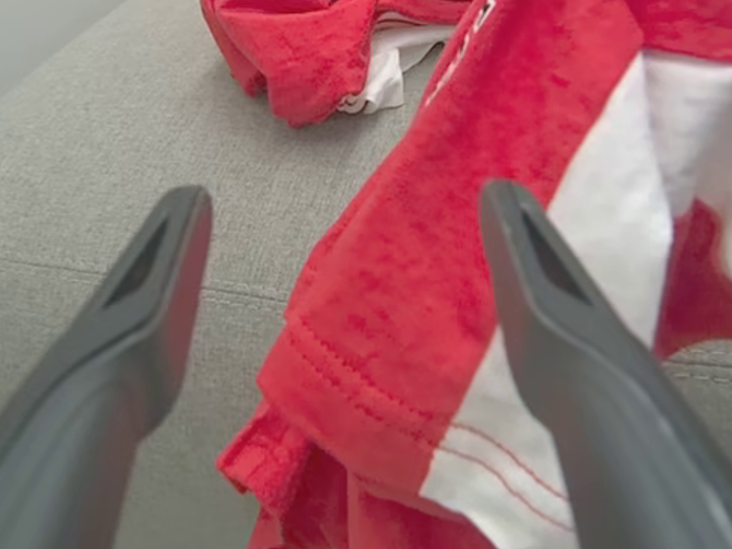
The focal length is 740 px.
Depth to pixel <430, 325>, please. 14.6 cm
I'd like the distance from the camera to pixel <293, 97>. 32.6 cm
If I'm looking through this camera, how far away is pixel <262, 125>? 36.8 cm
dist pixel <250, 32> to pixel <293, 97>? 3.8 cm
I need to know if pixel <647, 29> is closer than 7.3 cm to the camera. No
Depth of pixel <154, 21> minus depth of pixel <190, 172>? 12.9 cm
